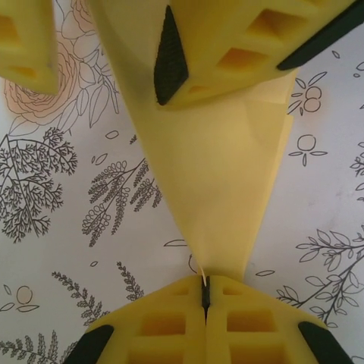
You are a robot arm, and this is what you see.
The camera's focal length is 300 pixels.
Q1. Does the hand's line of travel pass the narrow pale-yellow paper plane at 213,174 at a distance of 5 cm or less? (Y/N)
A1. Y.

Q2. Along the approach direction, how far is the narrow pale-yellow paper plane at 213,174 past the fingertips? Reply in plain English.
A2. That'd be 2.1 cm.

